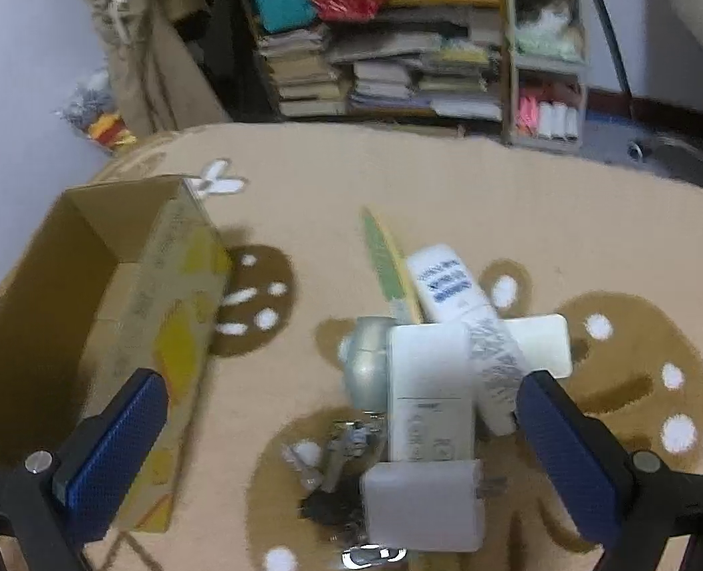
Operator: How far back from the lens is point (261, 437)?
Robot: 272 mm or so.
Operator: How far back from the lens is point (576, 246)?
Robot: 312 mm or so.
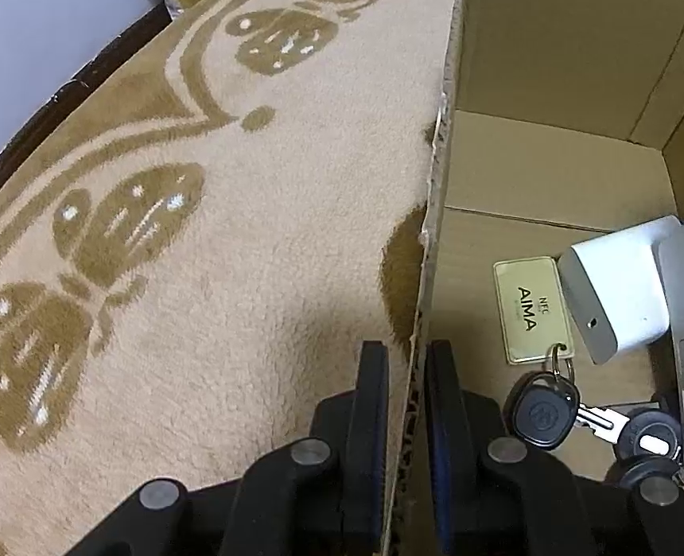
Operator: How far back from the lens is point (178, 231)?
Robot: 262 mm or so.
Operator: How far back from the lens is point (103, 281)?
Robot: 256 mm or so.
